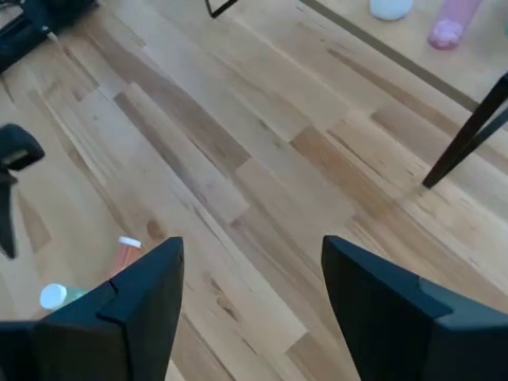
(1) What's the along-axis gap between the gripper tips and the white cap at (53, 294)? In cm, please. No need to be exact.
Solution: Still 20cm.
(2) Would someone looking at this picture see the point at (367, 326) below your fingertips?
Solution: Yes.
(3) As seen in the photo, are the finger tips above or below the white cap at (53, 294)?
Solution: In the photo, the finger tips are above the white cap at (53, 294).
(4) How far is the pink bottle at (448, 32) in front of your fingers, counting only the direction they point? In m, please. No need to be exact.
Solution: 0.19m ahead.
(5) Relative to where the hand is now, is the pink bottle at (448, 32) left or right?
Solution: The pink bottle at (448, 32)? right.
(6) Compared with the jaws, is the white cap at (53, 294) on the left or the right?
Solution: Left, that's it.
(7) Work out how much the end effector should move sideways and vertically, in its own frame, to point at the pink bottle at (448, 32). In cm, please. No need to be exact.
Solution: Go 16cm to the right and 8cm up.
